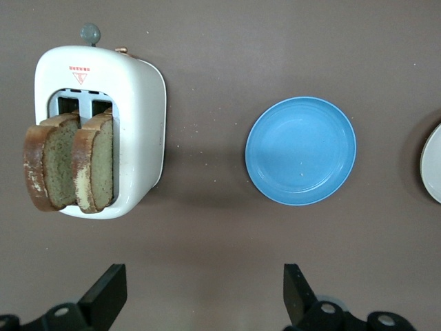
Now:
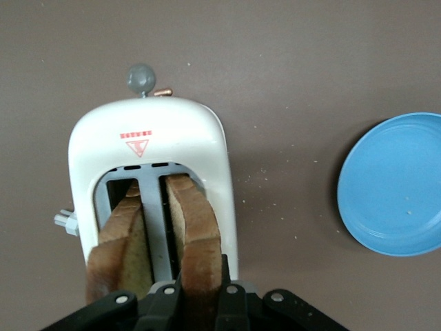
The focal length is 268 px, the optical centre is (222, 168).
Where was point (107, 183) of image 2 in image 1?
[58, 98]
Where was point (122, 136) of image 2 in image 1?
[70, 68]
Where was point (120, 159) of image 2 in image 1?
[68, 83]
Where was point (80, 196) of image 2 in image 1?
[40, 103]
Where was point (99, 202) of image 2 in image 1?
[51, 110]
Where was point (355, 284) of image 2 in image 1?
[256, 226]
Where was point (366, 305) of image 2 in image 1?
[263, 244]
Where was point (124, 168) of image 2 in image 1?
[70, 90]
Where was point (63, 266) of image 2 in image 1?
hidden
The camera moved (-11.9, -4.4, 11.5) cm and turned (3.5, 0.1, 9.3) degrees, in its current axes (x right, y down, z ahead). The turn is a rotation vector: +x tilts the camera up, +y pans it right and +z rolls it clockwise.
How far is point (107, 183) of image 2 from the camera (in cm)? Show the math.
Same point in image 1: (58, 98)
Lens distortion: small
Corrected for the turn = (58, 98) rotated by (-3.5, -0.1, -9.3) degrees = (51, 142)
Parallax in x = 51 - 107 = -56 px
Pixels from centre = 51 - 222 = -171 px
Depth = (focal length × move right - pixels from centre × move ahead) / parallax = (268 × (-11.9) - (-171) × 11.5) / (-56) = (-3189.2 - (-1966.5)) / (-56) = -1222.7 / (-56) = 21.8 cm
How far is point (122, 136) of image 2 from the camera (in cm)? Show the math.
Same point in image 1: (70, 68)
Lens distortion: small
Corrected for the turn = (70, 68) rotated by (-3.5, -0.1, -9.3) degrees = (59, 111)
Parallax in x = 59 - 122 = -63 px
Pixels from centre = 59 - 222 = -163 px
Depth = (focal length × move right - pixels from centre × move ahead) / parallax = (268 × (-11.9) - (-163) × 11.5) / (-63) = (-3189.2 - (-1874.5)) / (-63) = -1314.7 / (-63) = 20.9 cm
